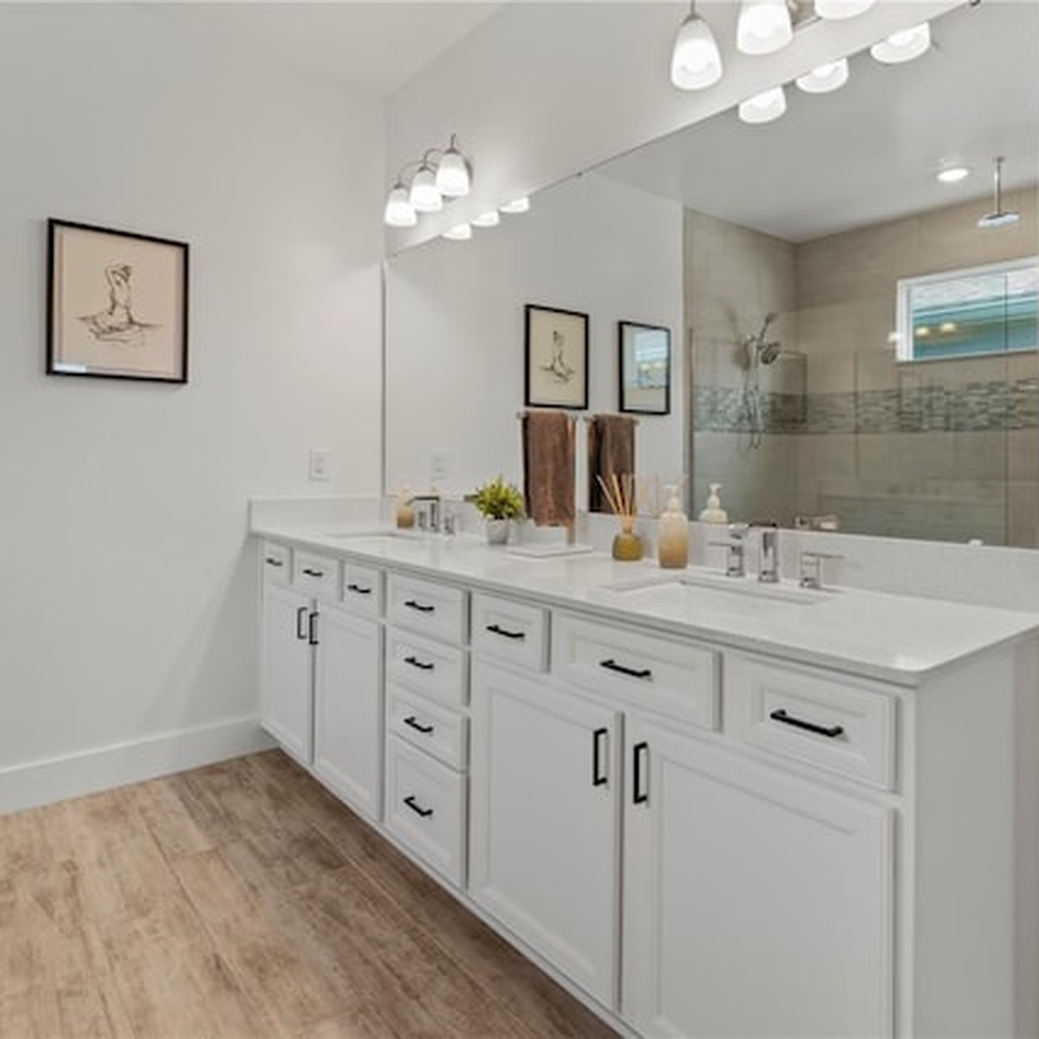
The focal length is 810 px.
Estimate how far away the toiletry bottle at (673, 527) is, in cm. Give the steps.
Opposite edges: (673, 484), (673, 569)
Real span ≈ 21.6 cm
Apparent span = 569 - 484 = 85 px
Depth = focal length · real span / apparent span = 810 · 21.6 / 85 = 205.8 cm
